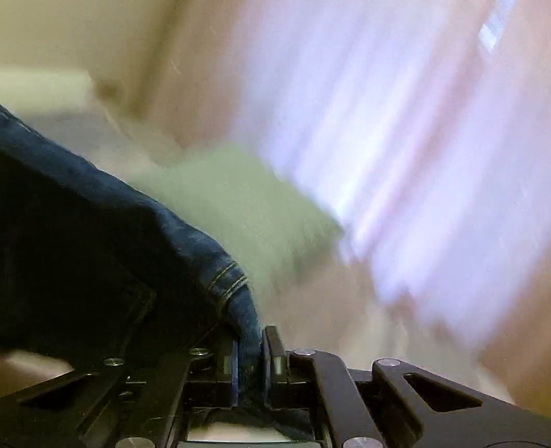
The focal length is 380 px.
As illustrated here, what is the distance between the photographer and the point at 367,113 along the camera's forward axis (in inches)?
55.36

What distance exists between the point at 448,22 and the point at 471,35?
9.7cm

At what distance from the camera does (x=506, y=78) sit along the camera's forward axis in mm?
1178

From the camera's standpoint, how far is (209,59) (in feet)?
5.18

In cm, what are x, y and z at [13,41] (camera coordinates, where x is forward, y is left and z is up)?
(110.5, 97.0, 71.1)

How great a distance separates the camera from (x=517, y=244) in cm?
127.7

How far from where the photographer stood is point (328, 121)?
1.47 m

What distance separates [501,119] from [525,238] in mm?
451

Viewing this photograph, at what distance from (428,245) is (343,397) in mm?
1453

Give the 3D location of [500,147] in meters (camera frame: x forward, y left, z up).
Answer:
(1.243, -0.836, 0.284)

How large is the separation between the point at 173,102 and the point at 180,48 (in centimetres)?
25.6

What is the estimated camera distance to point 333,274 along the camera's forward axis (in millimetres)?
784

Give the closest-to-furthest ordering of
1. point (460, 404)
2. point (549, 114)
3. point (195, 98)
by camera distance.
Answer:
point (460, 404) < point (549, 114) < point (195, 98)

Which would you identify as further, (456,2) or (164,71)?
(164,71)

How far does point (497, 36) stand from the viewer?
115.1 cm

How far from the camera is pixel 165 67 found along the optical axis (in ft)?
5.45

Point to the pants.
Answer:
[16, 221]

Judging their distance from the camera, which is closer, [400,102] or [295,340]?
[295,340]
